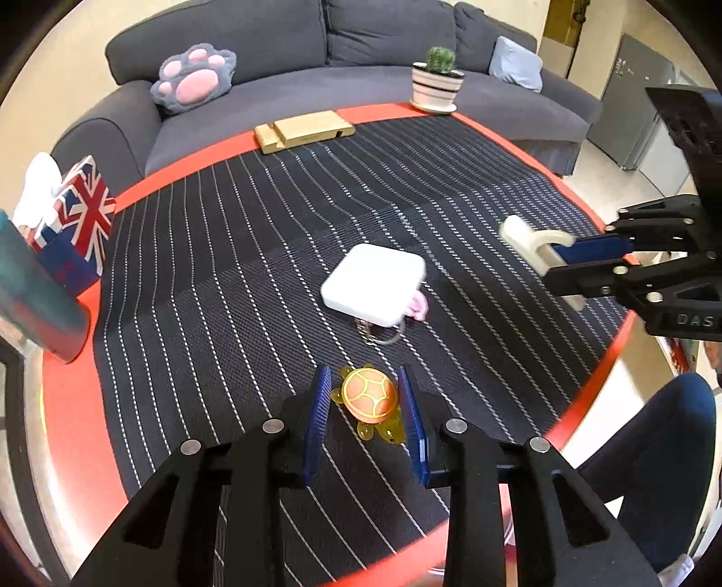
depth at the wooden stand at <303, 131> (mm): 307
the hook at <537, 244> distance to camera (mm): 132
the pink charm at <420, 309> z distance from camera (mm): 181
measured depth of the surface at <337, 370> (mm): 167
nearest to cam (the potted cactus at <436, 79>|the white square box at <375, 285>): white square box
measured depth of the surface at <399, 286> (mm): 177
the surface at <515, 164> depth (mm): 330
